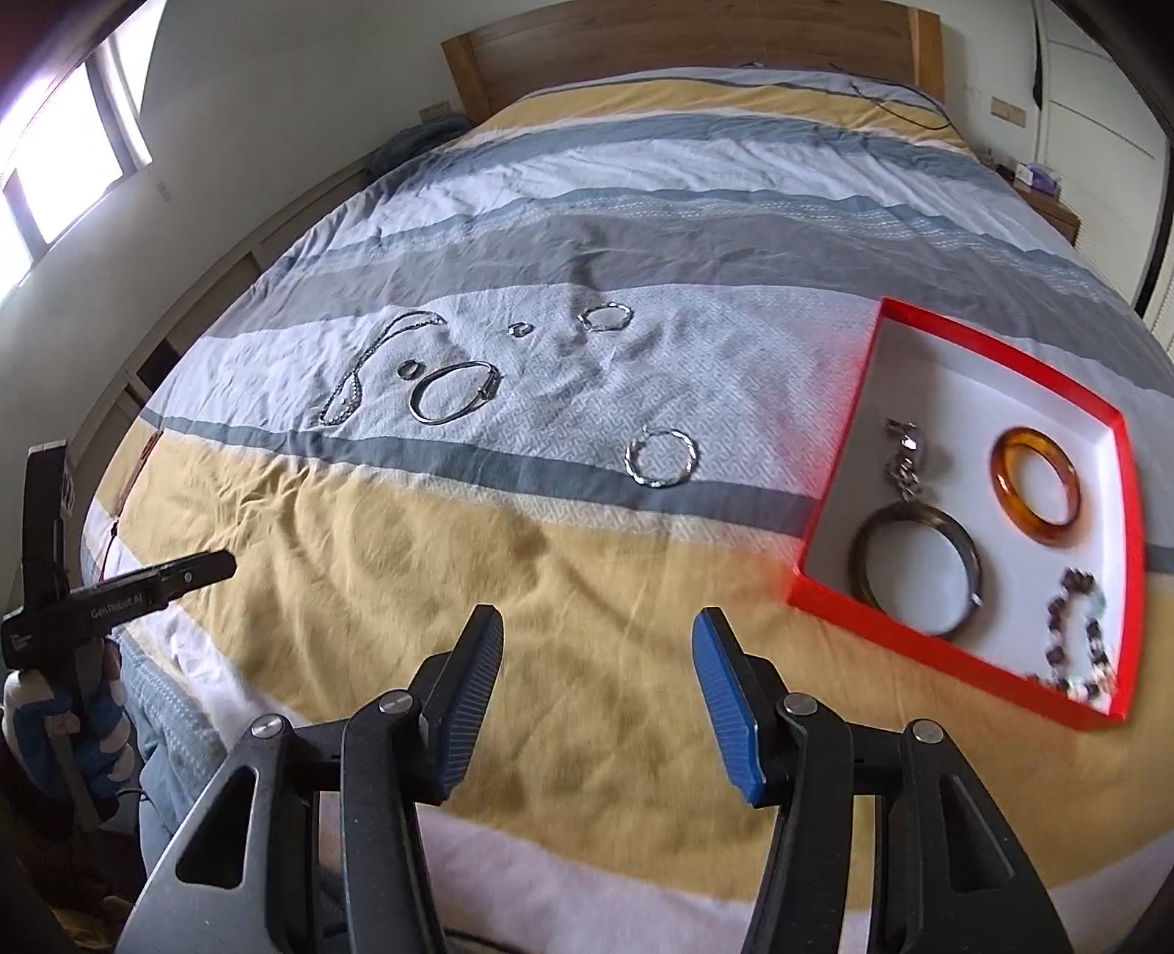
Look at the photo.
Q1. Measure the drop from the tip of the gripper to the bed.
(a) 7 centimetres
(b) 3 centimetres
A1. a

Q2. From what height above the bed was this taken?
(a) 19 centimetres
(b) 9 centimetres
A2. a

